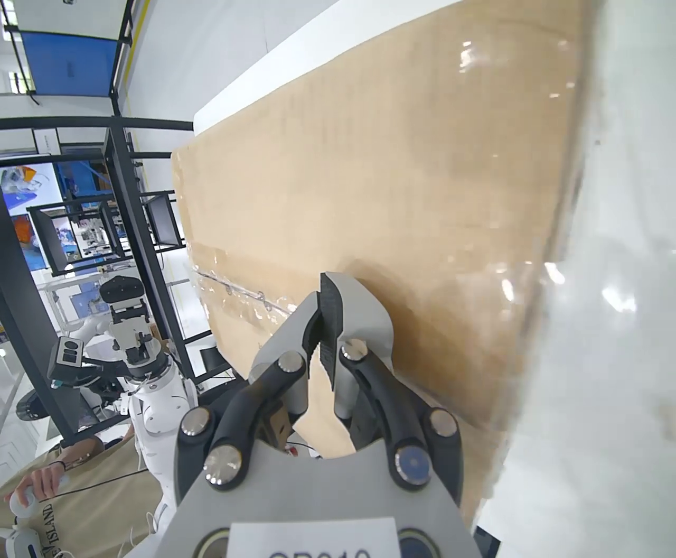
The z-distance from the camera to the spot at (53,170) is 259.2 centimetres.
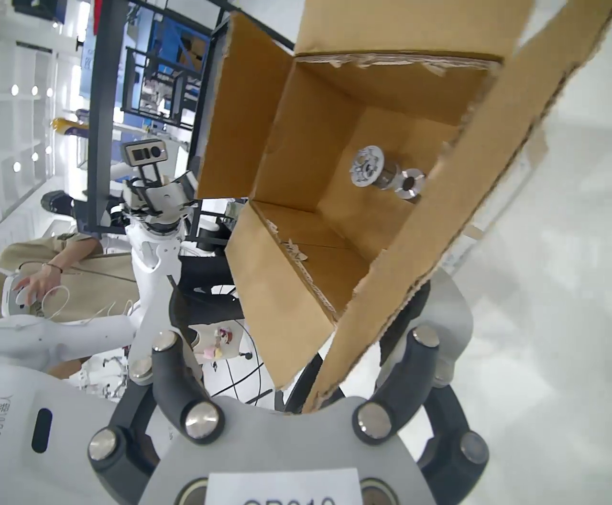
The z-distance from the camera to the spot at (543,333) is 21.7 centimetres.
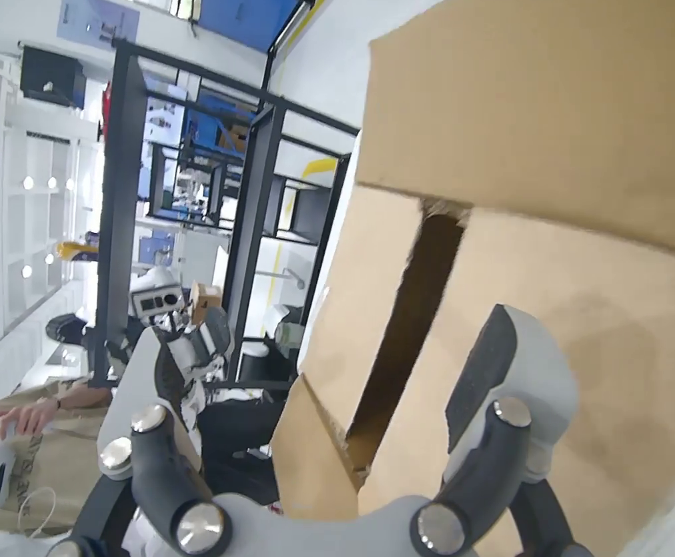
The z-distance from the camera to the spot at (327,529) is 5.8 centimetres.
